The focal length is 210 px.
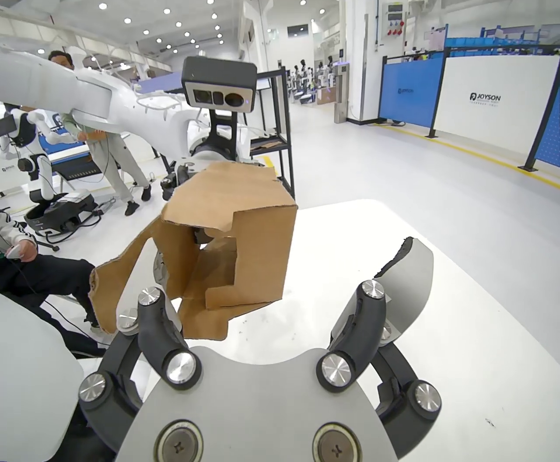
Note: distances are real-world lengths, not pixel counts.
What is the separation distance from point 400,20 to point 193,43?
4.275m

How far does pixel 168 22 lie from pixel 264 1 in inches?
84.33

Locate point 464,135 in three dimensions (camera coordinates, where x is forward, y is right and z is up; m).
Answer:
(2.514, 2.664, 1.259)

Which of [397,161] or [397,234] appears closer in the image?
[397,234]

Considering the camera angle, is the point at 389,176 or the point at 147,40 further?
the point at 147,40

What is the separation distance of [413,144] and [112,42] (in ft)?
20.872

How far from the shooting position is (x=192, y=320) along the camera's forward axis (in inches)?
5.69

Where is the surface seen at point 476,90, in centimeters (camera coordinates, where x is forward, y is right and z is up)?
(218.9, 256.2, 168.8)

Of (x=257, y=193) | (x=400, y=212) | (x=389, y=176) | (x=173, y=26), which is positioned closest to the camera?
(x=257, y=193)

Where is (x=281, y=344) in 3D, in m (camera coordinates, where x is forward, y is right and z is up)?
(0.343, 0.029, -0.184)

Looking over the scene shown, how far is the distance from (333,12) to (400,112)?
3.204 meters

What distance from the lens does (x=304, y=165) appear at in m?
2.769

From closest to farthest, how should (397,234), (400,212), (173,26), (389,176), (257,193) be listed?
(257,193), (397,234), (400,212), (389,176), (173,26)

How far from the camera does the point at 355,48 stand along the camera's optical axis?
3.212 meters

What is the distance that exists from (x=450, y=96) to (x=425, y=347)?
371.8cm

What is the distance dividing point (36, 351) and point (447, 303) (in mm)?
634

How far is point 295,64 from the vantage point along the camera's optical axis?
4.825m

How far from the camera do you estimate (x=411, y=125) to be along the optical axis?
355.2 cm

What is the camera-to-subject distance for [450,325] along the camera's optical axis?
12.32 inches

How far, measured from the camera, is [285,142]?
1.253m

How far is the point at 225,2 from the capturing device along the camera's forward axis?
166.15 inches

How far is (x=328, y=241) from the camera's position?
20.57 inches

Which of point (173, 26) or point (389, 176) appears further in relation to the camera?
point (173, 26)
